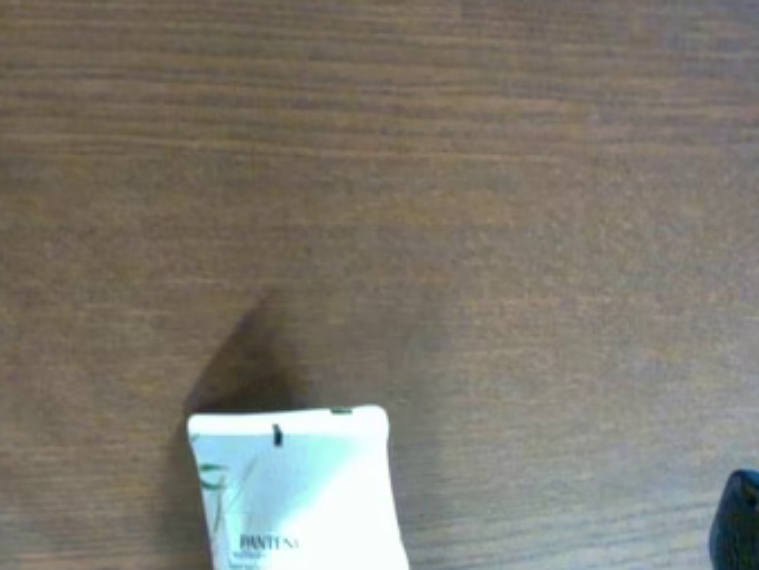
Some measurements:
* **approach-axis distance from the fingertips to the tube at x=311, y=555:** 10 centimeters
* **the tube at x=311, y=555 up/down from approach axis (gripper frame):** 11 centimeters down
